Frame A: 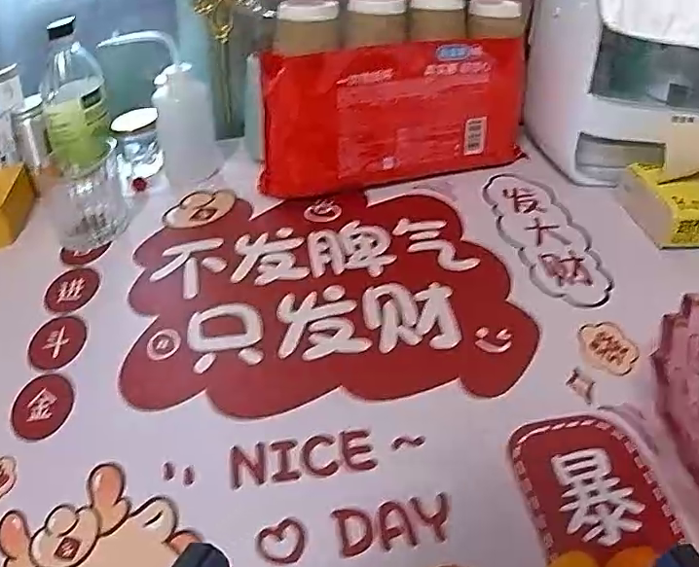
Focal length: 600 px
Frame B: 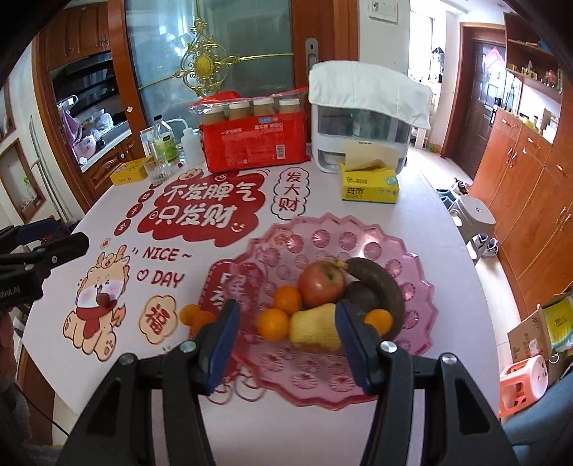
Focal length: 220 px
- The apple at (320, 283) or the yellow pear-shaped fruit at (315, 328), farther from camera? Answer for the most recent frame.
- The apple
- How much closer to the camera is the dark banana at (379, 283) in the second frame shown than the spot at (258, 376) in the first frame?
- 0.144 m
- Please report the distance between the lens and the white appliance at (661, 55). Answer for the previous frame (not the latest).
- 0.537 m
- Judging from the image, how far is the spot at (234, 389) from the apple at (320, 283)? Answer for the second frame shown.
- 0.184 m
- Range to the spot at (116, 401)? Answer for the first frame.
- 0.404 m
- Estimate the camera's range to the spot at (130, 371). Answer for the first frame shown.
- 0.426 m
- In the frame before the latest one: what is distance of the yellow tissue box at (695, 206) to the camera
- 0.521 m
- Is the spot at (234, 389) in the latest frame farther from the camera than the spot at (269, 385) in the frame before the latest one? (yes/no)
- No
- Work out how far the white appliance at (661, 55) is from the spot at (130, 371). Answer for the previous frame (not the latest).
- 0.582 m
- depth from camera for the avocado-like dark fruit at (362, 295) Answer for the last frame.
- 0.266 m
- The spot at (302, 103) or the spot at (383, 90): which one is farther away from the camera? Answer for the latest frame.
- The spot at (302, 103)
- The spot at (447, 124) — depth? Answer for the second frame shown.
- 2.031 m
